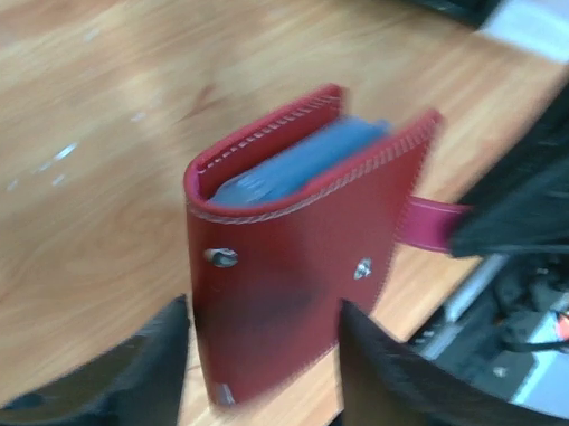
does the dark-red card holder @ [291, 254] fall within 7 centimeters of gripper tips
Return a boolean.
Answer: true
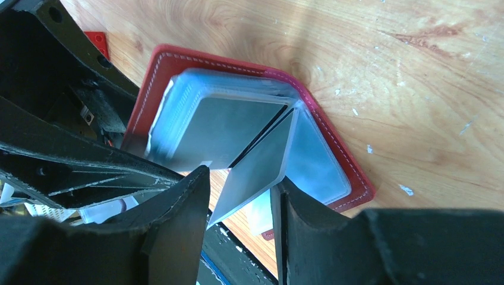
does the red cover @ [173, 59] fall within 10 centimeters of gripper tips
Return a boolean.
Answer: true
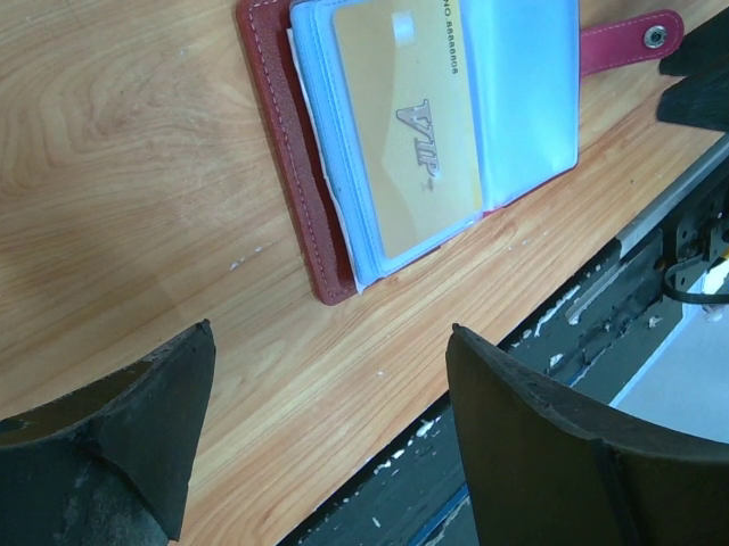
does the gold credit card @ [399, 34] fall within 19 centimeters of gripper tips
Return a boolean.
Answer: true
